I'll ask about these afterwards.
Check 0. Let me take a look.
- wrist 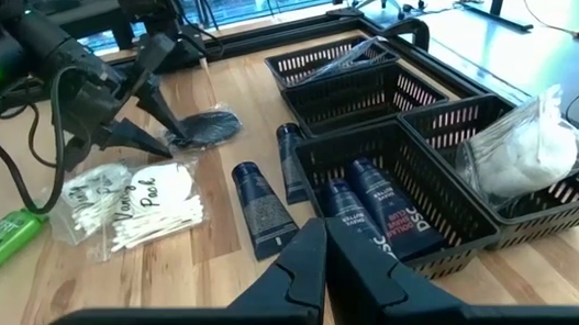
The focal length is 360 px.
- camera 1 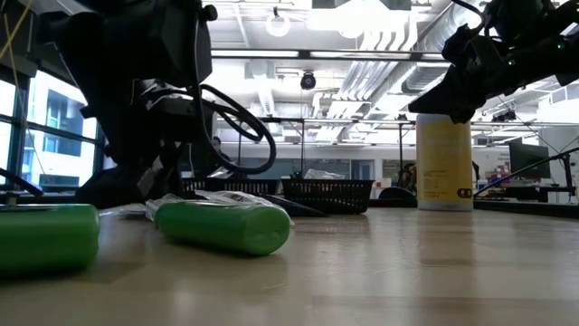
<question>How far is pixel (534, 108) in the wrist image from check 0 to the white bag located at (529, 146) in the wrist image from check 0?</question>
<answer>That's roughly 46 mm.</answer>
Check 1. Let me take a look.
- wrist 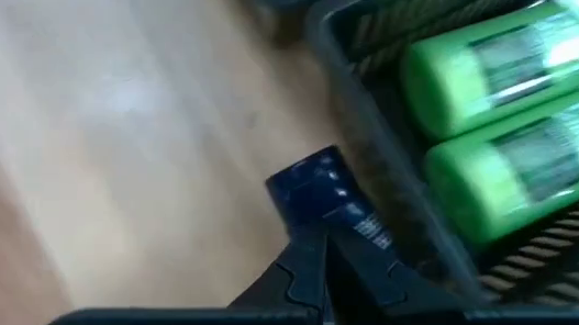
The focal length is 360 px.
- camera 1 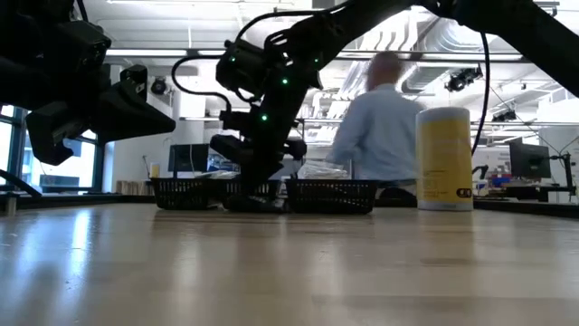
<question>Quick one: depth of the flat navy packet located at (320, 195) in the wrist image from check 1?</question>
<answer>The camera is 104 mm from the flat navy packet located at (320, 195) in the wrist image from check 1.</answer>
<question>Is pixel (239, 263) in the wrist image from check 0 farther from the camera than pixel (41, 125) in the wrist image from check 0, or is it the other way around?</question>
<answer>My answer is pixel (41, 125) in the wrist image from check 0.</answer>
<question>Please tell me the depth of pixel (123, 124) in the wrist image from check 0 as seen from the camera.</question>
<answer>Close to 404 mm.</answer>
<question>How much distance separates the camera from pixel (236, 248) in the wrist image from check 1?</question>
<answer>Close to 121 mm.</answer>
